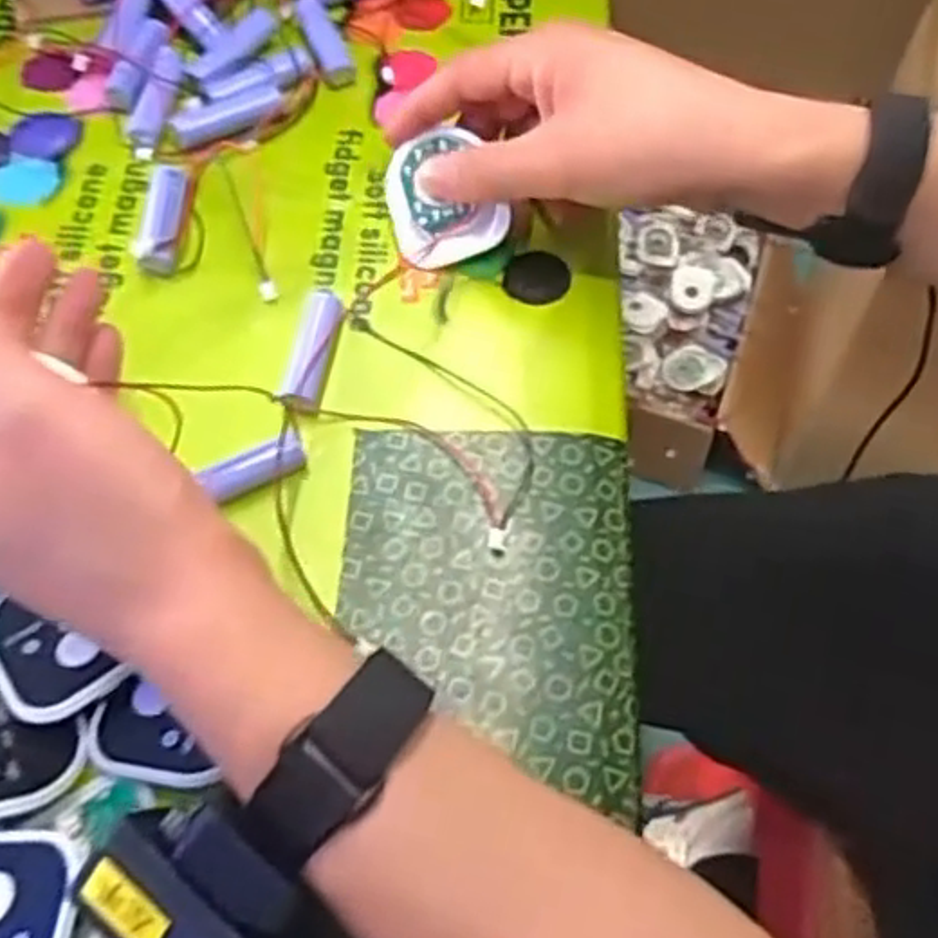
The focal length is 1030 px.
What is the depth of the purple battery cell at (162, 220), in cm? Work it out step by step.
Edge pixels: (176, 164), (151, 273)
Actual size ≈ 4.6 cm
Size in the image = √((176 - 151)² + (273 - 164)²) = 112 px
Distance from the camera = focal length × actual size / size in the image = 1030 × 4.6 / 112 = 42.3 cm
